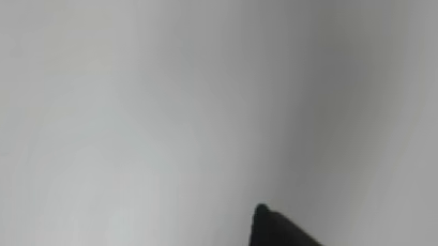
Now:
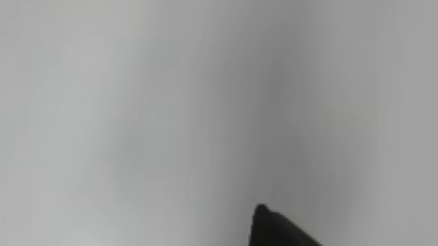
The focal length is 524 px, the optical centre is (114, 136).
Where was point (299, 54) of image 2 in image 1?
[253, 180]
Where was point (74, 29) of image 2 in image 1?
[55, 156]
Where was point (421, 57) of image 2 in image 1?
[364, 185]
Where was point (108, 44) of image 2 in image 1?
[85, 169]
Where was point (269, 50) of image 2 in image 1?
[226, 177]
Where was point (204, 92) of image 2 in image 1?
[169, 213]
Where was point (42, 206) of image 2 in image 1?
out of view
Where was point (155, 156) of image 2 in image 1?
out of view
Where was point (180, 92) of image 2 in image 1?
[148, 213]
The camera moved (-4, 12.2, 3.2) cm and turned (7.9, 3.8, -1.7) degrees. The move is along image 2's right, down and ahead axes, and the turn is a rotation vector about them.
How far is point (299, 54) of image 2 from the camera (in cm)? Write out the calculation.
Match in image 1: (253, 180)
Lens distortion: small
Without the rotation = (253, 180) rotated by (-7.9, -3.8, 1.7) degrees = (216, 257)
Parallax in y = 257 - 54 = 203 px
Pixels from centre = 257 - 136 = 121 px
Depth = (focal length * move down - pixels from centre * move ahead) / parallax = (524 * 12.2 - 121 * 3.2) / 203 = (6392.8 - 387.2) / 203 = 6005.6 / 203 = 29.6 cm
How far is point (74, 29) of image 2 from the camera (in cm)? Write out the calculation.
Match in image 1: (55, 156)
Lens distortion: small
Without the rotation = (55, 156) rotated by (-7.9, -3.8, 1.7) degrees = (17, 227)
Parallax in y = 227 - 29 = 198 px
Pixels from centre = 227 - 136 = 91 px
Depth = (focal length * move down - pixels from centre * move ahead) / parallax = (524 * 12.2 - 91 * 3.2) / 198 = (6392.8 - 291.2) / 198 = 6101.6 / 198 = 30.8 cm
